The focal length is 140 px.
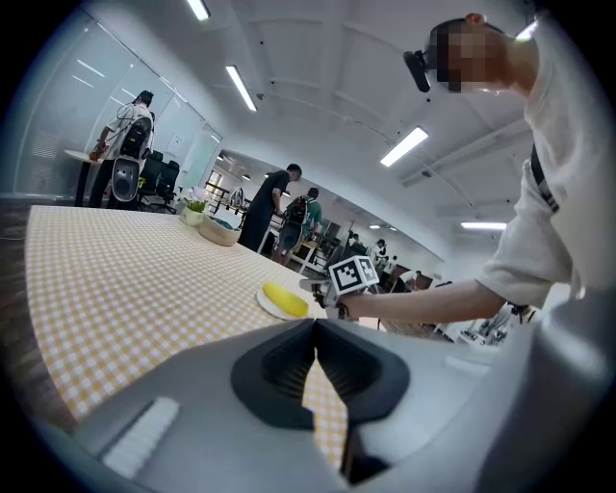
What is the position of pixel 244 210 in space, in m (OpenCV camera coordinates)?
(-1.360, -0.722, 2.826)

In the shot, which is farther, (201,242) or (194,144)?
(194,144)

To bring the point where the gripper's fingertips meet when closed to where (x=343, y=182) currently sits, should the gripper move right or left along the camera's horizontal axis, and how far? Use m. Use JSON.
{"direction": "right", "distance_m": 0.837}

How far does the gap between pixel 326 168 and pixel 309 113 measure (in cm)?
150.6

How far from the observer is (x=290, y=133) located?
133.19 inches

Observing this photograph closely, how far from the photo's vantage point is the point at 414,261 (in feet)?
15.587

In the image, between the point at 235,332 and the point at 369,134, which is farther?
the point at 369,134

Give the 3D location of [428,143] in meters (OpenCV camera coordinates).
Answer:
(2.325, -1.993, 2.033)

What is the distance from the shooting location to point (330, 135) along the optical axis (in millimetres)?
3375

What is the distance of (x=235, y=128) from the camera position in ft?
10.954

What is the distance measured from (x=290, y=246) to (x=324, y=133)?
134.86 inches

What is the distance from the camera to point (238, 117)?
3133 millimetres

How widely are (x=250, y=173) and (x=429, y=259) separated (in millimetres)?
7738

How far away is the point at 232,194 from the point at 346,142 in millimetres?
3174

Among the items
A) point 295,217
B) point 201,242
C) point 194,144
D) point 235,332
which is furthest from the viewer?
point 194,144

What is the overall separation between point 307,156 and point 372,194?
200.5 cm

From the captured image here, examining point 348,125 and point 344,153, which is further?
point 344,153

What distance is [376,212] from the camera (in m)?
3.627

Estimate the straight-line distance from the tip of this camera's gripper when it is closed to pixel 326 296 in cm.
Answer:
20.3

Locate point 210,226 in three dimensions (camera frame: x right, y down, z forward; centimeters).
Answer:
(-45.2, -8.3, 57.9)

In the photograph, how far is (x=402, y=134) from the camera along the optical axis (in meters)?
2.206

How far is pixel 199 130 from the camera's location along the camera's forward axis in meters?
2.382

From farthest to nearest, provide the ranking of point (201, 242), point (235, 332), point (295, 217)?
point (295, 217), point (201, 242), point (235, 332)

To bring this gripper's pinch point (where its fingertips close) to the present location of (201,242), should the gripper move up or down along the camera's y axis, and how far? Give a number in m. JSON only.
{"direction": "up", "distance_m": 0.066}

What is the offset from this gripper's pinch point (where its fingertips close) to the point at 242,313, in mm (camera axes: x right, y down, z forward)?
(-163, 102, 184)

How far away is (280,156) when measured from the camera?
11.355 feet

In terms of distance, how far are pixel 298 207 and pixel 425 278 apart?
507.8 centimetres
